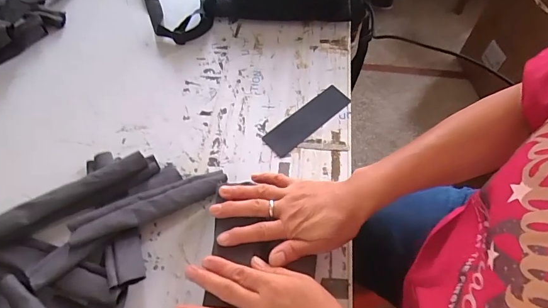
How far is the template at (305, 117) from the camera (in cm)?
56.1
